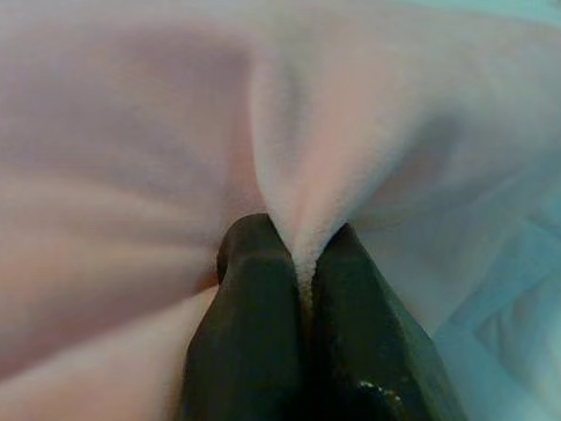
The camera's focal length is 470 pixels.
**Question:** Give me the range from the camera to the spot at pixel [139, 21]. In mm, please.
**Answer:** Its depth is about 99 mm.

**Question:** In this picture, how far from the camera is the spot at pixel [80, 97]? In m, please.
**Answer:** Depth: 0.093 m.

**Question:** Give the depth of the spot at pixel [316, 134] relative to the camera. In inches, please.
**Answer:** Maybe 3.8 in.

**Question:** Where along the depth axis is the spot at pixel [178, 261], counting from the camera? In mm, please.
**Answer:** About 89 mm.

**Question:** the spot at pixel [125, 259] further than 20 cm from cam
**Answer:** No

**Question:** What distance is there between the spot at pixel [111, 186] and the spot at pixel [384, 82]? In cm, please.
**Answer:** About 6.5 cm apart.

